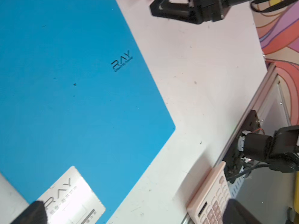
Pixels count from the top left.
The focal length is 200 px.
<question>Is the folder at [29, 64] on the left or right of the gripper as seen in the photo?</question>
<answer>Left.</answer>
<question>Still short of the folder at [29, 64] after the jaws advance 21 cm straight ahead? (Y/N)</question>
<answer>N.</answer>
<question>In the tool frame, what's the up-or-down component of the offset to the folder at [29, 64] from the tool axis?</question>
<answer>2.2 cm up.</answer>
